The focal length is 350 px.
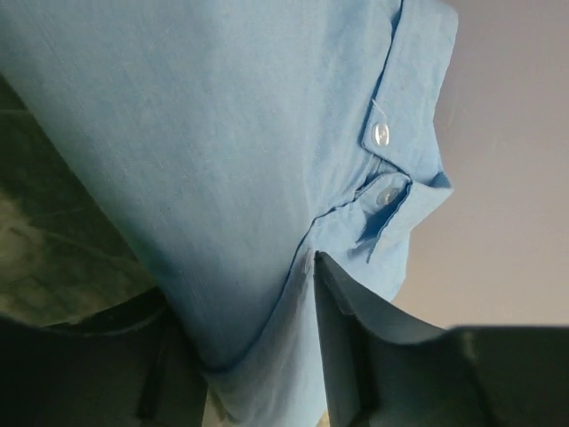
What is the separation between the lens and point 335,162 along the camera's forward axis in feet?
0.506

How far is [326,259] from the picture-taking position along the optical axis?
0.131 m

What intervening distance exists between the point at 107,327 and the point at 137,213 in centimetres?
3.1

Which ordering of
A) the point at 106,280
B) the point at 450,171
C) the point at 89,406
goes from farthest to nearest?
1. the point at 450,171
2. the point at 106,280
3. the point at 89,406

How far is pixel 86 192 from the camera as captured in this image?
0.414 feet

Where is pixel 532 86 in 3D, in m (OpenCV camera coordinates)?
(0.169, -0.088, 0.234)

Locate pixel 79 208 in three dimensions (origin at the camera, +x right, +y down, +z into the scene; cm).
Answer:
(-7.4, -0.3, 12.5)

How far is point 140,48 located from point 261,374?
0.383 ft

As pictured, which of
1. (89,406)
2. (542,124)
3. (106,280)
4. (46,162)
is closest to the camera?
(89,406)

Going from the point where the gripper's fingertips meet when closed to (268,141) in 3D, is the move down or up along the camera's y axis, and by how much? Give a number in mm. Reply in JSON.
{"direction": "up", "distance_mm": 43}

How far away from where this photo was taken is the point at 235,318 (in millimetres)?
115

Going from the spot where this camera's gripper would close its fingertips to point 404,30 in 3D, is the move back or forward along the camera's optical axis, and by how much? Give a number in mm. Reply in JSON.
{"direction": "forward", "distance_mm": 22}

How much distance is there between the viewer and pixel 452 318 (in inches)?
14.94

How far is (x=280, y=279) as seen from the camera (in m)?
0.130

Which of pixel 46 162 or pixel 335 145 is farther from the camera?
pixel 335 145

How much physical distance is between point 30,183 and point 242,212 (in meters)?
0.070

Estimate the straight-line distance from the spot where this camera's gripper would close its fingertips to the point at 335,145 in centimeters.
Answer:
5.6

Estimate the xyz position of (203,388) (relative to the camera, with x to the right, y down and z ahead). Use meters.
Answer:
(-0.026, 0.057, 0.114)

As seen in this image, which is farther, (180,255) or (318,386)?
(318,386)

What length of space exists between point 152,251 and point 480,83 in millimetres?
259

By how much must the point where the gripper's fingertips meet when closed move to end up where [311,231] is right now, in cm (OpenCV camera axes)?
(1.8, -1.1, 0.0)

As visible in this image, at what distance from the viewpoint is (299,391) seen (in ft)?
0.556

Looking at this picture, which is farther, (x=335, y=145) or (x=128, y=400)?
(x=335, y=145)

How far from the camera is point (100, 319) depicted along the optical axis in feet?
0.242

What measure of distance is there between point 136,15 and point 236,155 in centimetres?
4.3

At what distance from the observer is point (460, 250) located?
33.1 cm
